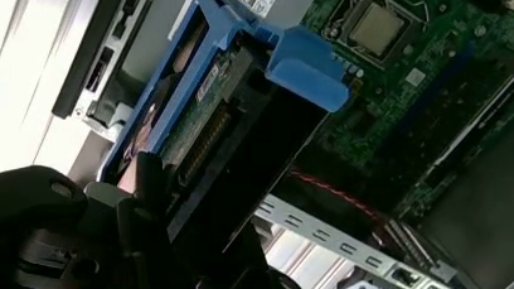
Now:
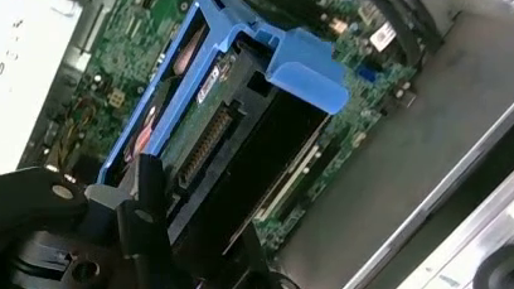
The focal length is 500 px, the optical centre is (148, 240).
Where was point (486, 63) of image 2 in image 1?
out of view
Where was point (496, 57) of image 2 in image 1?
out of view
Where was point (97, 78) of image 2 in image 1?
hidden
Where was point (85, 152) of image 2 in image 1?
hidden
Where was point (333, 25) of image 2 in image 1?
out of view
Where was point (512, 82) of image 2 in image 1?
out of view
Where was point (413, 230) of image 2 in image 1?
out of view
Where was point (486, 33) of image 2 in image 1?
out of view
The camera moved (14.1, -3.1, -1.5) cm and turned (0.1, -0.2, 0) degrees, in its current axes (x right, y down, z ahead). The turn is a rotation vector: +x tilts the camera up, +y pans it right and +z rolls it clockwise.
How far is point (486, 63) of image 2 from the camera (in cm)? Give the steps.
In image 1: out of view, so can't triangulate
Depth by eye ≈ 32.9 cm
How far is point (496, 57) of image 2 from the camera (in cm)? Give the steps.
In image 1: out of view, so can't triangulate
Depth by eye ≈ 32.0 cm
